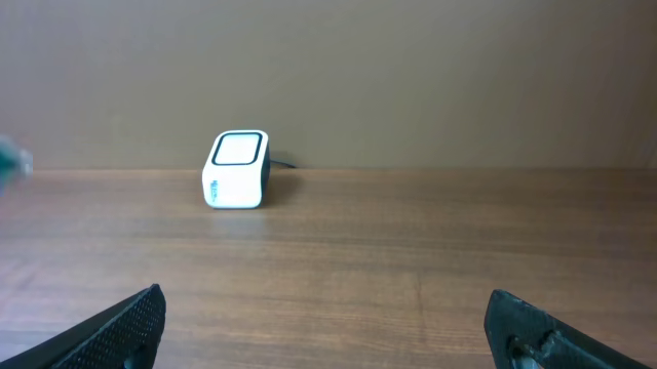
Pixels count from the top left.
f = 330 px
The range from the camera to the spot at (300, 83) is 58 centimetres.
Ranking the spot at (103, 144) and the spot at (511, 325) by depth, the farther comes out as the spot at (103, 144).
Along the camera's viewing axis, the spot at (624, 282) is 35 centimetres out.
The spot at (409, 71) appears at a camera distance of 55 centimetres.
The spot at (71, 179) is at a depth of 64 centimetres.
Going straight from the spot at (71, 179) to the spot at (409, 71) covers 66 centimetres.
The spot at (497, 326) appears at a camera distance of 9 centimetres.
